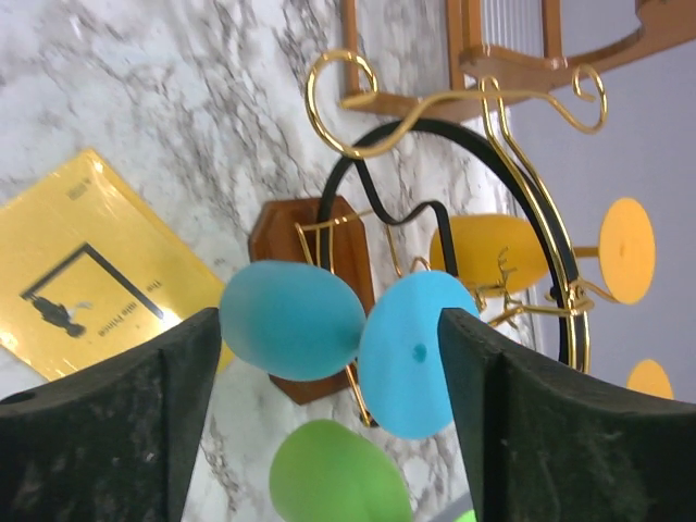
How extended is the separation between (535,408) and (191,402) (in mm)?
90

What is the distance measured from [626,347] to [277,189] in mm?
533

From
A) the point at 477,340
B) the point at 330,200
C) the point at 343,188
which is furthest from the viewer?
the point at 343,188

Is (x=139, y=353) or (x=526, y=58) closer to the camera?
(x=139, y=353)

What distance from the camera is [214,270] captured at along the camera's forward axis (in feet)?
1.35

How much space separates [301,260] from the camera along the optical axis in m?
0.44

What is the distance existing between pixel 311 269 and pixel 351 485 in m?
0.14

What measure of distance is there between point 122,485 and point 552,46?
52.0 cm

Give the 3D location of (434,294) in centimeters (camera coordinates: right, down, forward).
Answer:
(3.8, 1.4, 19.4)

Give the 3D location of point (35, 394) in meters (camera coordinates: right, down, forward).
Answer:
(-0.058, 0.024, 0.078)

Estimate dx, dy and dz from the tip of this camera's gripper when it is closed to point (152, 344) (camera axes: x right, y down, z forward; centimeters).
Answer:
(-4.3, 0.2, -4.1)

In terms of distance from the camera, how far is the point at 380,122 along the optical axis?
0.52 metres

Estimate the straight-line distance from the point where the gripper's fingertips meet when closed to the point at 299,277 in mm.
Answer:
115

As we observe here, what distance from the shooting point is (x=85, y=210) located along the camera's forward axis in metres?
0.34

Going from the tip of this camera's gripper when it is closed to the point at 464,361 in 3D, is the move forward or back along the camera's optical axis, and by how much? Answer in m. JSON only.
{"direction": "back", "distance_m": 0.029}

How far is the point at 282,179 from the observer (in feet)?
1.48

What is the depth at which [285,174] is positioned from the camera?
452mm

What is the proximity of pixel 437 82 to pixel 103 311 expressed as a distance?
0.48m

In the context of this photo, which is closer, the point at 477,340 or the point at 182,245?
the point at 477,340

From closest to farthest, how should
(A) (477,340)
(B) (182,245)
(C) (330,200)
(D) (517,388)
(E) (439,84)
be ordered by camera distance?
(D) (517,388) → (A) (477,340) → (B) (182,245) → (C) (330,200) → (E) (439,84)

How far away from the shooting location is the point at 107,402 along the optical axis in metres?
0.08

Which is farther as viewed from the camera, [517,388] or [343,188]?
[343,188]

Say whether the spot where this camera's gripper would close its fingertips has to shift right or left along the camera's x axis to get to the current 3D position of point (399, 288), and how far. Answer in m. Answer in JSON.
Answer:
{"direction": "right", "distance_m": 0.028}

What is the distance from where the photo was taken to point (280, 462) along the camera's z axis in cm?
31.8

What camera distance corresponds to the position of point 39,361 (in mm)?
326

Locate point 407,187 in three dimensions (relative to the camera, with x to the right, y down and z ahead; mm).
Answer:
(73, -96, 544)
